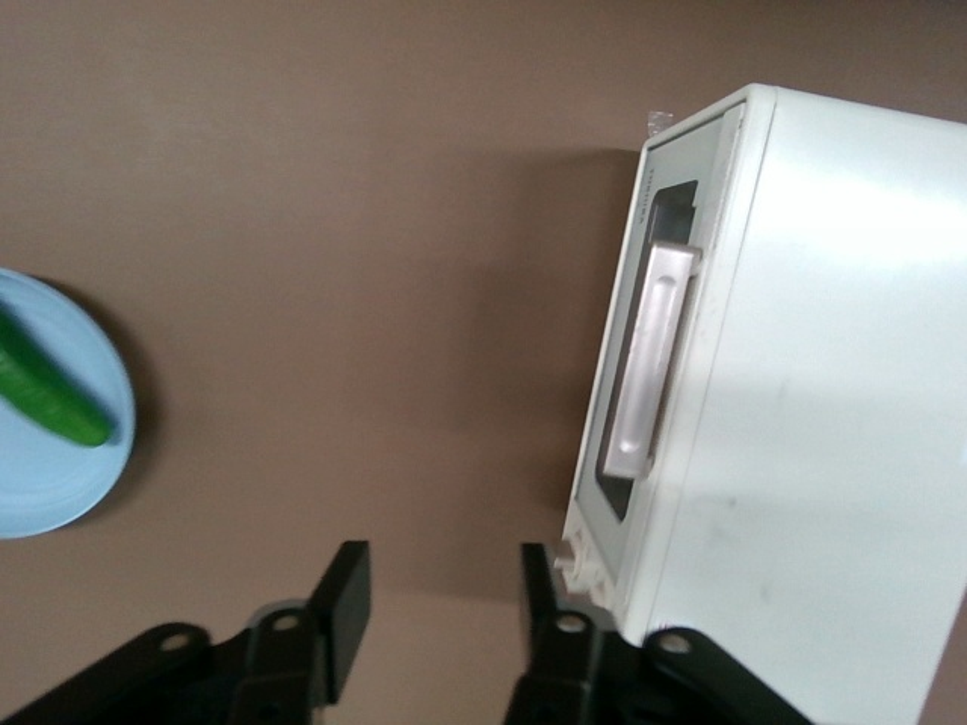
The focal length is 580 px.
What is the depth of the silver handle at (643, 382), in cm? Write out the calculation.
Actual span ≈ 13.5 cm
Edge pixels: (621, 478), (676, 243)
Span in pixels = √((676 − 621)² + (478 − 243)²) = 241 px
Depth = focal length × actual span / span in pixels = 580 × 13.5 / 241 = 32.5 cm
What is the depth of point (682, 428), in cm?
31.5
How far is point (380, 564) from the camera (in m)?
0.546
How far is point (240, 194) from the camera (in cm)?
46.8
